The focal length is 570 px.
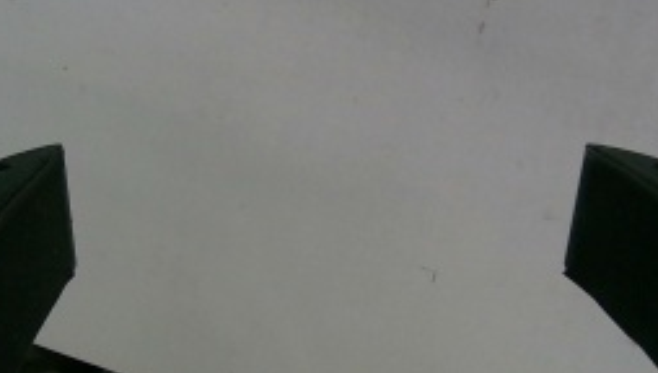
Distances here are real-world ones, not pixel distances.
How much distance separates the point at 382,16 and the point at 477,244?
10.4 cm

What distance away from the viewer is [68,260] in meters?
0.095

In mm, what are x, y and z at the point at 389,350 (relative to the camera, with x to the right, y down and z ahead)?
(27, 74, 268)

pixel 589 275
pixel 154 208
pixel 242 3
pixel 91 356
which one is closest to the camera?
pixel 589 275

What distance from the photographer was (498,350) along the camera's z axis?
26.4 cm

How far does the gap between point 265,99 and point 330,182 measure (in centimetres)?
4.6

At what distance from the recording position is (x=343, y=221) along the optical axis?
9.93 inches

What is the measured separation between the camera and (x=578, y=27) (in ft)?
0.733

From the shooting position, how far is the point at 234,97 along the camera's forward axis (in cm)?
24.0

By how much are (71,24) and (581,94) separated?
0.217 meters

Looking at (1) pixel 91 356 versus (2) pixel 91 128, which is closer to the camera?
(2) pixel 91 128

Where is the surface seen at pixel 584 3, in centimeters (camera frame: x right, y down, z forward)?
(9.7, -7.0, 22.1)

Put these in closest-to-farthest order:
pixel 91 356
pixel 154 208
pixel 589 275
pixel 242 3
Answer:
pixel 589 275 < pixel 242 3 < pixel 154 208 < pixel 91 356

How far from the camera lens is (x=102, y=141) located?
25.0 centimetres

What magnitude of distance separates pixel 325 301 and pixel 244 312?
0.039m

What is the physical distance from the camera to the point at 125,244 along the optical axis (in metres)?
0.264

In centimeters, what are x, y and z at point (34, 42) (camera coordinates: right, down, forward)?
(-13.4, -6.5, 23.9)

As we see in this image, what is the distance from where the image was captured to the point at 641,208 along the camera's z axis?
0.286ft

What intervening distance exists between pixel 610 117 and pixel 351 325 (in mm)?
139

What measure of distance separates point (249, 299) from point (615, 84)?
0.585 ft

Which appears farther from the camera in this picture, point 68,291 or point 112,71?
point 68,291

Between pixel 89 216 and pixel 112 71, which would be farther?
pixel 89 216

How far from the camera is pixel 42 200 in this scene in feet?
0.271
